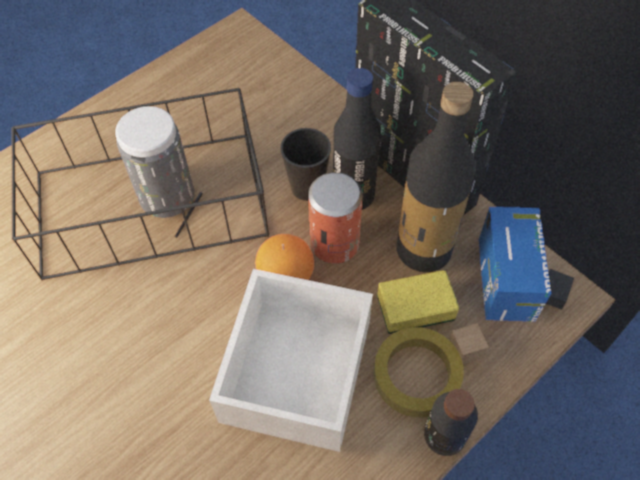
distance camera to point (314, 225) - 36 in.
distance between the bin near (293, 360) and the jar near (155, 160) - 12 in.
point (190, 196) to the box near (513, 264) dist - 18 in.
